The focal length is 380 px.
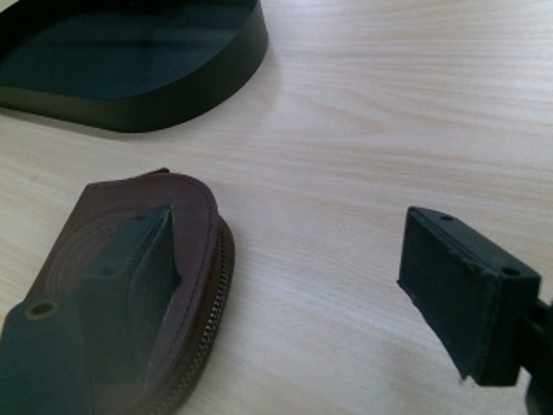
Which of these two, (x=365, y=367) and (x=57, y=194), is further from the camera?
(x=57, y=194)

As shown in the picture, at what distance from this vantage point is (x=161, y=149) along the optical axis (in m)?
0.23

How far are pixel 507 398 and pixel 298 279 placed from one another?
81 millimetres

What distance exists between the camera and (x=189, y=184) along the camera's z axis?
173mm

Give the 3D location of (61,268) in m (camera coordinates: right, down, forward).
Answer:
(-0.094, 0.027, 0.158)

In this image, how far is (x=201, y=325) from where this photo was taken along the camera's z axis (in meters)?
0.14

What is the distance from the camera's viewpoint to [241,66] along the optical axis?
0.784 ft

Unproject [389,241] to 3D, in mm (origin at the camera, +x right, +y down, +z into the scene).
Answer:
(48, 14, 164)

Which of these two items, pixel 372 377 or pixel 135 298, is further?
pixel 372 377

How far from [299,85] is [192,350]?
16.8 cm

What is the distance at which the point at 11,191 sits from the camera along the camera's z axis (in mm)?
240

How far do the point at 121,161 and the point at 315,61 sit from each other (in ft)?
0.46

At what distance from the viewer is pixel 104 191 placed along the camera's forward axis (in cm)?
18.4

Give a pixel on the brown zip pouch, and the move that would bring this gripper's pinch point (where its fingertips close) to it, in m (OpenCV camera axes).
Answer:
(149, 260), offset (-0.030, 0.005, -0.034)

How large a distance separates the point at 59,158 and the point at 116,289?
0.732 feet

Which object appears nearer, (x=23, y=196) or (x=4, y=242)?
(x=4, y=242)

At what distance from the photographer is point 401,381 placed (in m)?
0.13

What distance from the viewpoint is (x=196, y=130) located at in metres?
0.23
